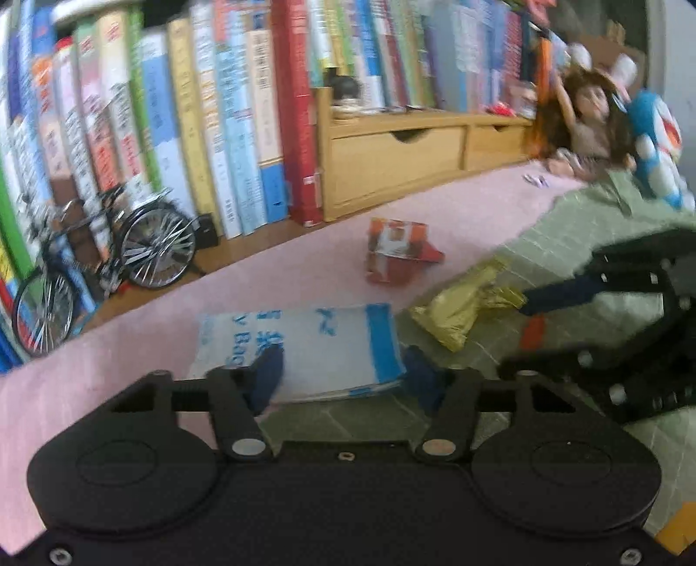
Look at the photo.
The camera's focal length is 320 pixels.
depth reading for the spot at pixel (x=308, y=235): 28.7 centimetres
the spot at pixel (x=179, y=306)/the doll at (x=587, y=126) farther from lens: the doll at (x=587, y=126)
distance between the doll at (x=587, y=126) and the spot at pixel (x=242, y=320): 64.2 centimetres
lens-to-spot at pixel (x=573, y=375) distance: 12.1 centimetres
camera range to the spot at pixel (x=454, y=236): 27.8 centimetres
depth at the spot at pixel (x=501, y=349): 16.8 centimetres
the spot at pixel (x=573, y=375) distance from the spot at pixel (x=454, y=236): 17.7 centimetres
